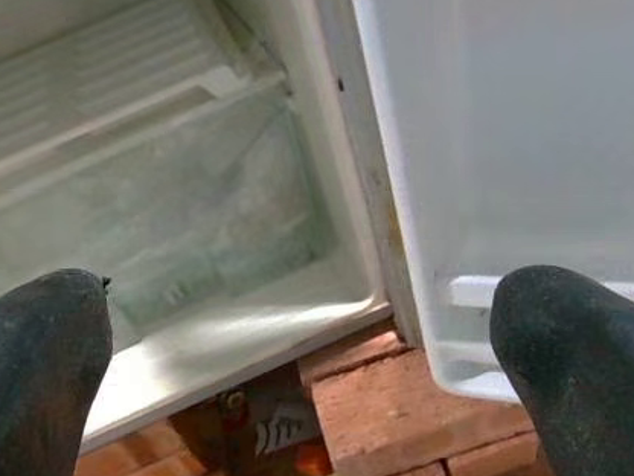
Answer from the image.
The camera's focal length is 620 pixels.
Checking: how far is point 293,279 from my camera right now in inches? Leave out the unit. 26.5
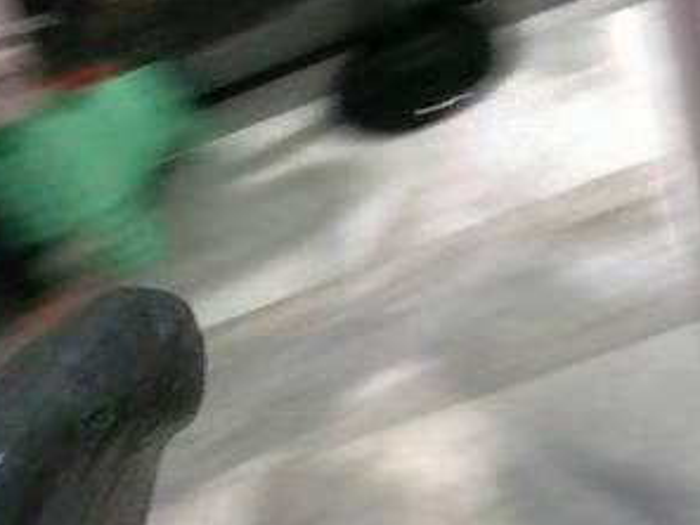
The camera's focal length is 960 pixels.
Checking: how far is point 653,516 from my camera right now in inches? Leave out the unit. 34.9
